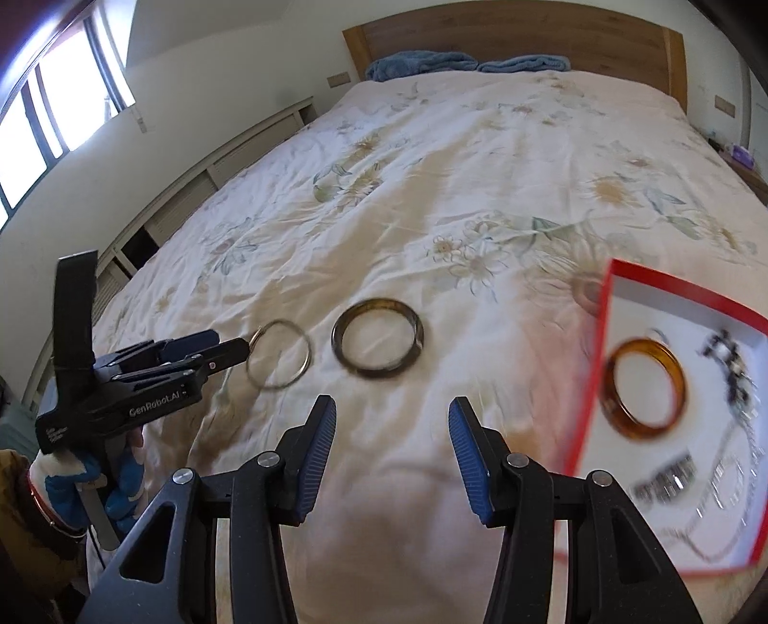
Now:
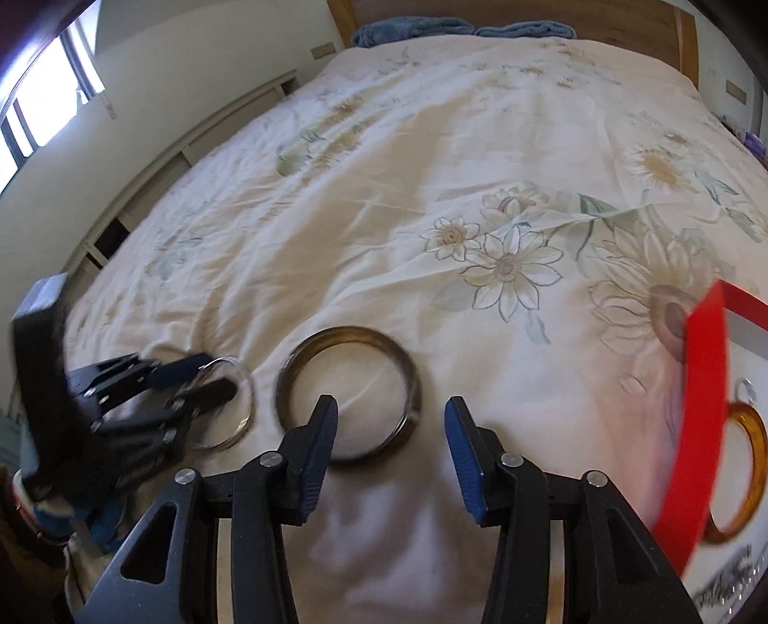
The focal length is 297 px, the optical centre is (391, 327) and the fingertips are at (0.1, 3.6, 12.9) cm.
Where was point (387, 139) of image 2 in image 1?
[402, 179]
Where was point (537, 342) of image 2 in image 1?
[490, 303]
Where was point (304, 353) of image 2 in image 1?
[350, 315]
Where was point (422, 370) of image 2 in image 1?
[424, 321]
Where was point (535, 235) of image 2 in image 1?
[494, 244]
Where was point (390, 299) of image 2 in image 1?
[405, 283]
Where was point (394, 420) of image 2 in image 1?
[407, 348]
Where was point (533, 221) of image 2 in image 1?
[494, 236]
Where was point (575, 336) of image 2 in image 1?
[512, 297]
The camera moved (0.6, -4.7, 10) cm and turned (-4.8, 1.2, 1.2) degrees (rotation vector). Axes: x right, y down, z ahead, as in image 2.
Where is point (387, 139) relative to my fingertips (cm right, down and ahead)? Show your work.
Same point in image 1: (402, 179)
Lens distortion: too large to triangulate
Estimated depth ~ 23.8 cm
Right of the camera ~ -0.3 cm
Down from the camera ~ -17.7 cm
Offset = (right, down, depth) - fingertips = (-0.3, -17.7, 23.8) - (0.1, 3.6, 12.9) = (-0.4, -21.3, 10.9) cm
If I closed now, would that point be between the fingertips? no
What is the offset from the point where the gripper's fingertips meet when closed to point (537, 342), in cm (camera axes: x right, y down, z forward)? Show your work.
Same point in image 1: (490, 303)
Lens distortion: small
Without the rotation = (490, 303) rotated by (4.8, -1.2, -1.2) degrees = (483, 276)
Parallax in y = 276 - 342 = -66 px
Pixels from centre = 276 - 327 = -51 px
Depth = (focal length * move down - pixels from centre * move ahead) / parallax = (297 * (-4.7) - (-51) * 10) / (-66) = (-1395.9 - (-510)) / (-66) = -885.9 / (-66) = 13.4 cm
Right of the camera ~ 7.2 cm
Down from the camera ~ 0.7 cm
Offset = (right, down, depth) - fingertips = (7.2, 0.7, 13.4) - (0.1, 3.6, 12.9) = (7.1, -2.9, 0.5) cm
If I closed now, would that point be between the fingertips? no
